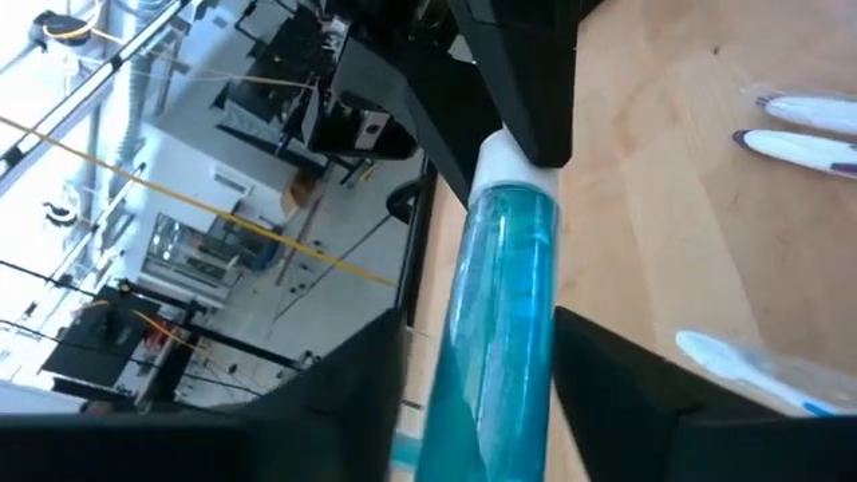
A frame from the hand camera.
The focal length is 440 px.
- Treating the picture as a map oriented with south at the top, which is further south: the blue tube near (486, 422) or the white cap near (504, 168)?
(A) the blue tube
(B) the white cap
- B
- If the blue tube and the white cap near (504, 168) swapped places, would the blue tube look smaller to the camera afterward?
(A) yes
(B) no
- A
